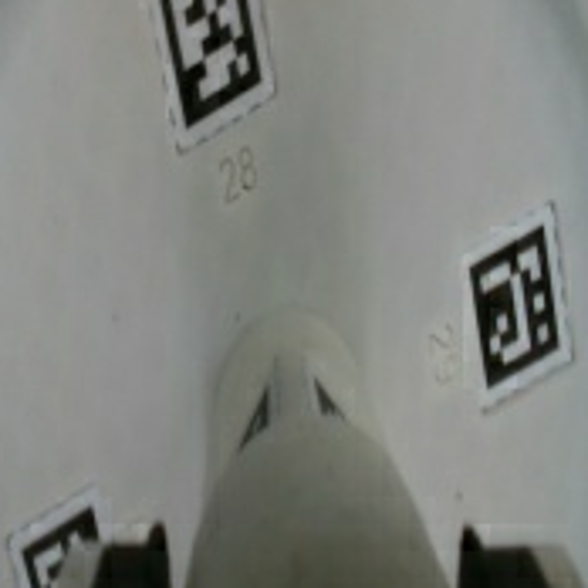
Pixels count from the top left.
> how far is it the disc at (99, 268) to the spot at pixel (315, 92)
6.0cm
> Would you say the disc at (99, 268) sits under 30cm away from the camera?
Yep
> Compute the depth of the spot at pixel (190, 285) in camera coordinates.
13.6cm
> Estimate the camera's range to the spot at pixel (315, 92).
13.2cm
> The spot at pixel (430, 359) is how far from the camera?
14.3cm
> distance from camera to the spot at pixel (28, 566)?
14.0cm
